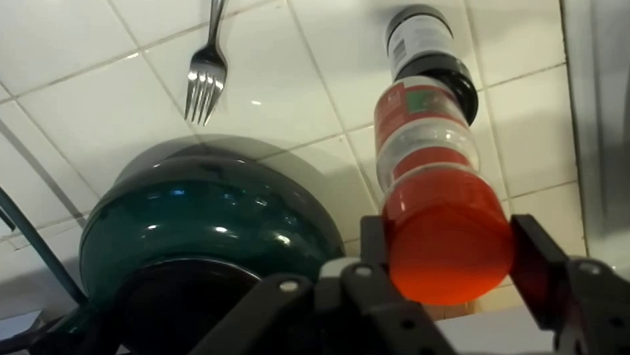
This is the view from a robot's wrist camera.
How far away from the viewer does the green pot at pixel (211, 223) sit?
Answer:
Roughly 35.1 cm.
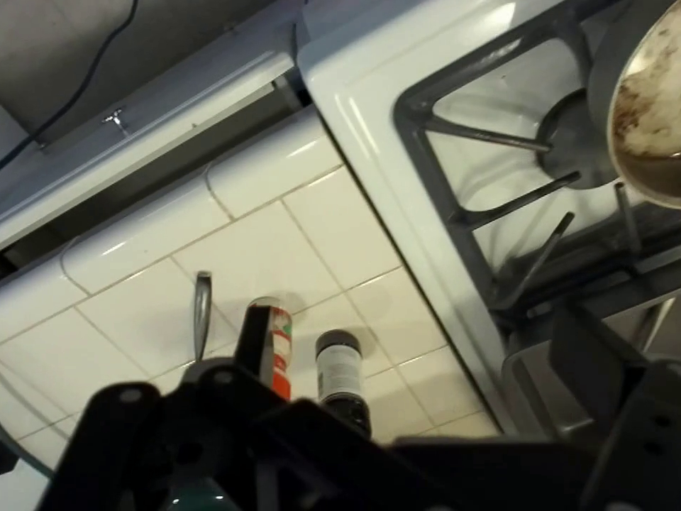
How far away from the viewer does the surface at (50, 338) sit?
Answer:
Roughly 48.2 cm.
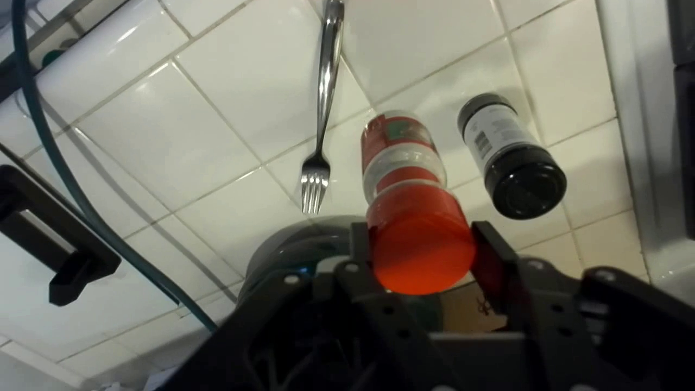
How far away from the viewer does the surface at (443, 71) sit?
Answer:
Roughly 30.3 cm.
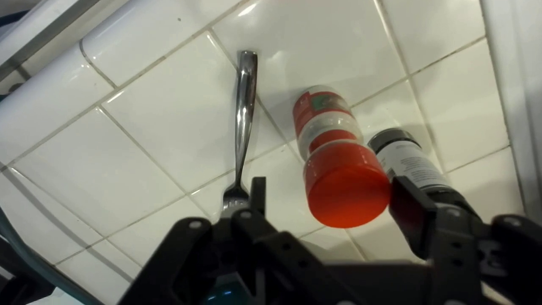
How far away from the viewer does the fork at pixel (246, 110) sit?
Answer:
Roughly 24.5 cm.
